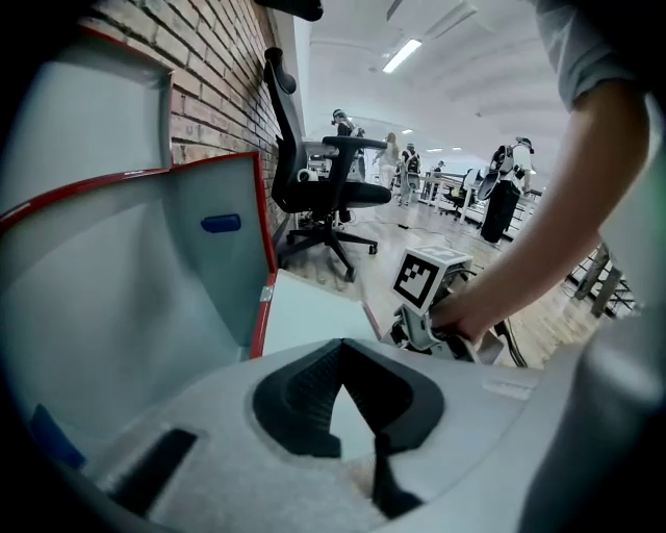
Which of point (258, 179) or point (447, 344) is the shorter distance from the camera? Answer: point (447, 344)
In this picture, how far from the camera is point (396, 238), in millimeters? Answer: 1382 mm
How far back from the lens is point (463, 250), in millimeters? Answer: 1290 mm
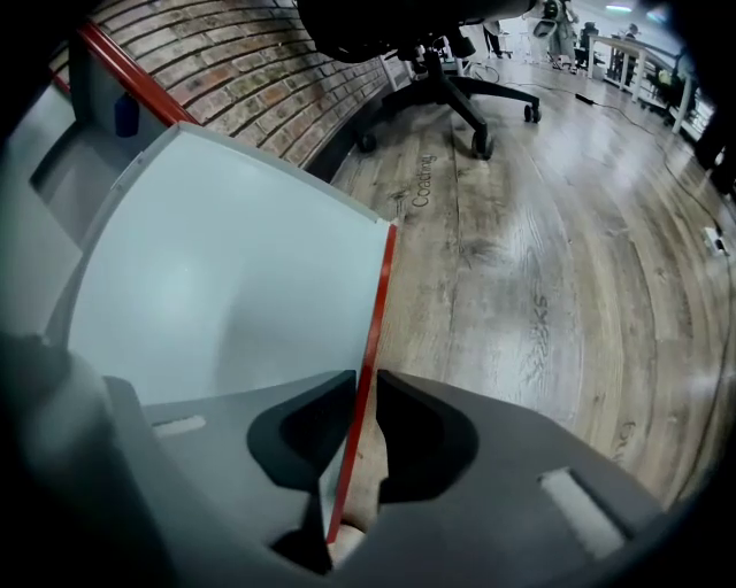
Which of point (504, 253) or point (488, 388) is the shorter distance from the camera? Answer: point (488, 388)
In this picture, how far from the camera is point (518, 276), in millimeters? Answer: 209 mm
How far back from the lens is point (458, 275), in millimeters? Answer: 247 mm
